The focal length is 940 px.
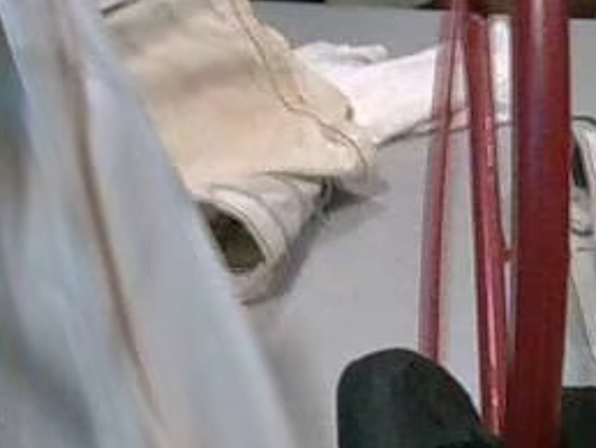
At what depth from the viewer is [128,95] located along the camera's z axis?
0.886 ft

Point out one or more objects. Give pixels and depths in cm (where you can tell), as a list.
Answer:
- red hanger (537, 146)
- white garment (84, 375): 25.5 cm

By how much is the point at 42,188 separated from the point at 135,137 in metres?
0.028

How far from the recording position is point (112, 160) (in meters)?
0.263

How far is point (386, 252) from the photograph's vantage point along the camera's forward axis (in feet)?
1.715

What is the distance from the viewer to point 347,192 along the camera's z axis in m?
0.601

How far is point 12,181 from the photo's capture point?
25.9cm

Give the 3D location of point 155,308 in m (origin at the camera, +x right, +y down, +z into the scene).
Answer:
(-0.038, 0.024, 0.262)

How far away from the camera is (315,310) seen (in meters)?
0.478

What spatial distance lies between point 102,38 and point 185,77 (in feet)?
1.292

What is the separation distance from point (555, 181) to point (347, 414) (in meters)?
0.029

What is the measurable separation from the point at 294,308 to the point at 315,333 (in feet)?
0.092

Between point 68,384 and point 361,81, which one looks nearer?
point 68,384

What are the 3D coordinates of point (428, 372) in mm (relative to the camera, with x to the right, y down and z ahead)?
(12, 14, 87)

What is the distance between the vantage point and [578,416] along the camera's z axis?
7.9 cm

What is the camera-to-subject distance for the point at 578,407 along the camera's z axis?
3.17 inches
